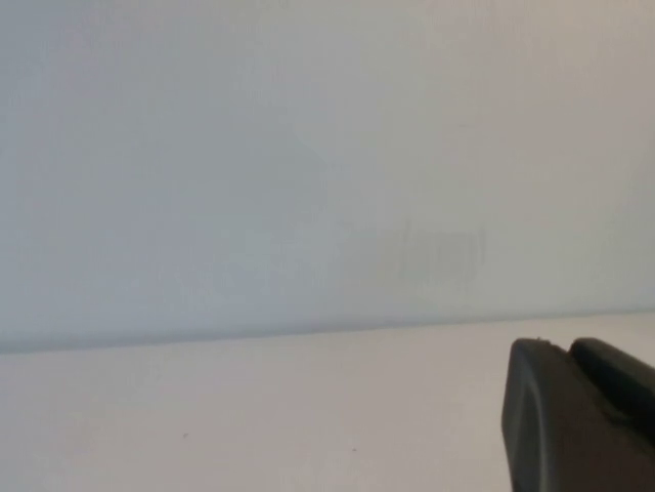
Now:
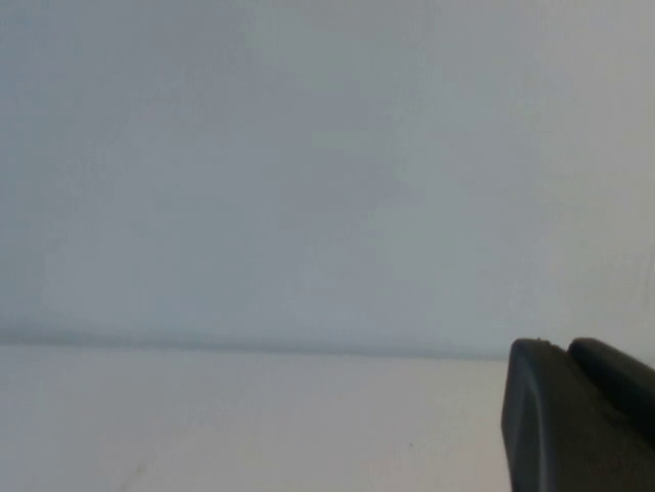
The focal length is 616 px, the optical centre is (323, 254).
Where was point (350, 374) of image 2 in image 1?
[129, 398]
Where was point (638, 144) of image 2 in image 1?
[387, 149]
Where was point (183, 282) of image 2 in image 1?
out of view
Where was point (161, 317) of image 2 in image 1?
out of view
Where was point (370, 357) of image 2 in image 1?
[152, 374]
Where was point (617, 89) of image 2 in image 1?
[365, 99]
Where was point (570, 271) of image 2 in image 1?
[338, 268]
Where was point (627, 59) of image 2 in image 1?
[372, 71]
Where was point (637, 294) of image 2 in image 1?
[396, 283]
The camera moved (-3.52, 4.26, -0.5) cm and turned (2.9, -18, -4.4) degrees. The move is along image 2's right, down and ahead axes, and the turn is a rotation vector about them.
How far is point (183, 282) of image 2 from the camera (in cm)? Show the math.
Match in image 1: out of view, so can't triangulate
Depth by eye ≈ 69.9 cm
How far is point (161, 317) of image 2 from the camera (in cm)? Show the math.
Match in image 1: out of view, so can't triangulate
Depth by eye ≈ 71.4 cm
